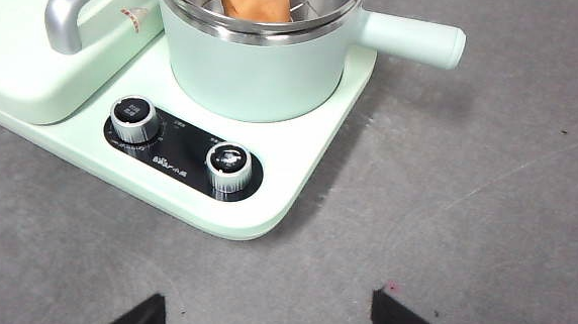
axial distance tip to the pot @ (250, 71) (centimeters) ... 23.3
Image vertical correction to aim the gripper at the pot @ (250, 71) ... up
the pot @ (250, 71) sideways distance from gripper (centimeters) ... left: 1.3
